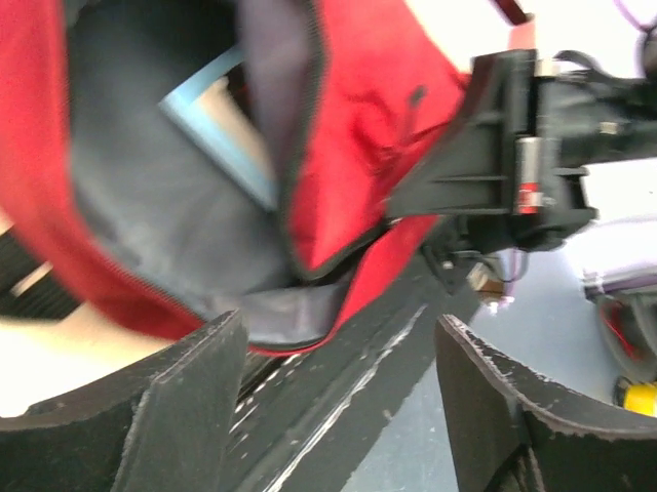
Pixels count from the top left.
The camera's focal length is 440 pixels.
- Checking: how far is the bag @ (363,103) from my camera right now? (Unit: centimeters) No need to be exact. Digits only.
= 35
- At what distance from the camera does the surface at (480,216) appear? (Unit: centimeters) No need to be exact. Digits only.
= 51
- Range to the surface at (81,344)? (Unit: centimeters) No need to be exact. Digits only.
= 27
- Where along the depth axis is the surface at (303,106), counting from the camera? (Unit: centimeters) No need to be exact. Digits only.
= 26
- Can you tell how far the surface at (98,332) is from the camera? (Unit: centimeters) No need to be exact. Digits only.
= 28
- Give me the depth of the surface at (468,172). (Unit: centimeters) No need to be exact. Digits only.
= 28
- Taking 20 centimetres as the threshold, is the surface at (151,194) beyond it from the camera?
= yes
